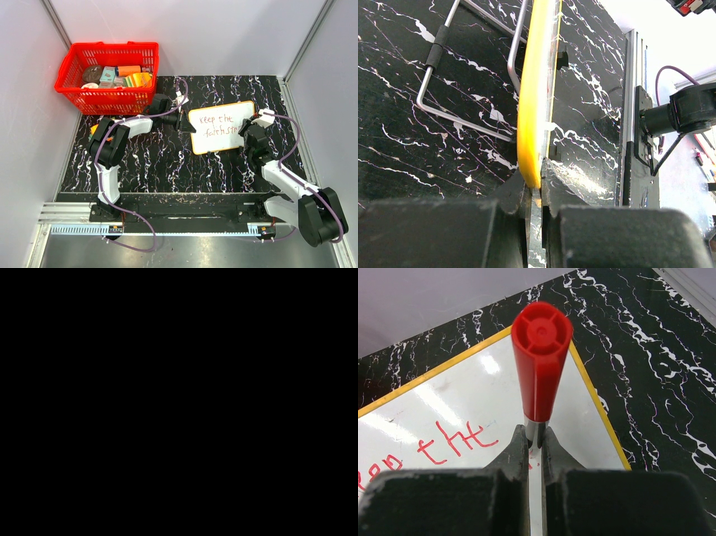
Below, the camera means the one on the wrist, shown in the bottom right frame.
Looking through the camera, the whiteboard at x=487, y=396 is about 19.2 cm away.
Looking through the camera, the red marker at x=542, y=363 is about 5.2 cm away.
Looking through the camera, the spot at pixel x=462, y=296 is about 49.0 cm away.
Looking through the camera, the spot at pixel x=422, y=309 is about 49.3 cm away.
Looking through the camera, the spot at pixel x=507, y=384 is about 19.1 cm away.
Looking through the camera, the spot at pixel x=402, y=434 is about 19.2 cm away.
